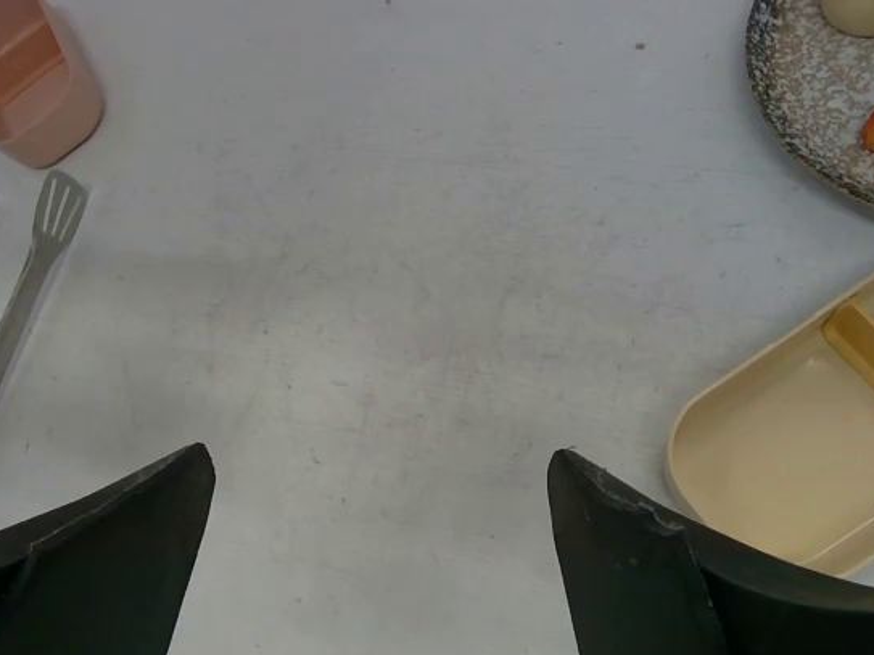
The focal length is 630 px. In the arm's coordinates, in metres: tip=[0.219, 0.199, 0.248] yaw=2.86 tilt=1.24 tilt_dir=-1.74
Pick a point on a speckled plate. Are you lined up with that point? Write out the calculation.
Speckled plate: pixel (820, 81)
Where the gripper would land if it went straight down: (519, 555)
Error right in the picture ≈ 0.199 m
Error up in the picture ≈ 0.272 m
Picture right, in the arm's axes = (cos(yaw), sin(yaw)) = (cos(2.86), sin(2.86)) = (-0.961, 0.278)
Picture up, in the arm's axes = (-sin(yaw), cos(yaw)) = (-0.278, -0.961)
Move = error right × picture right + error up × picture up = 0.199 × (-0.961, 0.278) + 0.272 × (-0.278, -0.961) = (-0.267, -0.206) m
Goal = tip + move = (0.219, 0.199) + (-0.267, -0.206) = (-0.048, -0.007) m
Distance to move = √((-0.267)² + (-0.206)²) = 0.337 m
Lined up (within 0.02 m)? 0.337 ≥ 0.02, so no
